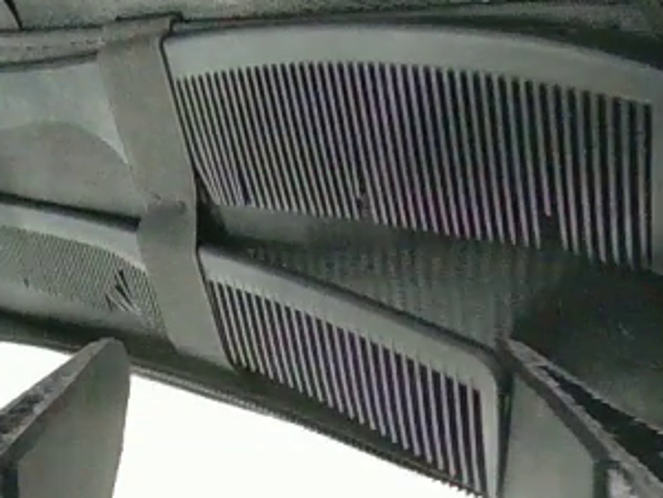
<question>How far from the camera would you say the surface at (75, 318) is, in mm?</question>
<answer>The surface at (75, 318) sits about 221 mm away.</answer>
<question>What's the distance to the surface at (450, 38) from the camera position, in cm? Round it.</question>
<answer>Around 12 cm.</answer>
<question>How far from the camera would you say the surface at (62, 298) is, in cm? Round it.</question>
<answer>I'd say 22 cm.</answer>
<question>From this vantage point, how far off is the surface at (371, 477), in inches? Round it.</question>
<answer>Estimated at 8 in.</answer>
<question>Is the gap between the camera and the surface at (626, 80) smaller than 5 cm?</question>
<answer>Nope</answer>
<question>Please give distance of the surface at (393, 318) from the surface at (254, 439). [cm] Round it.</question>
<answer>About 8 cm, straight-line.</answer>
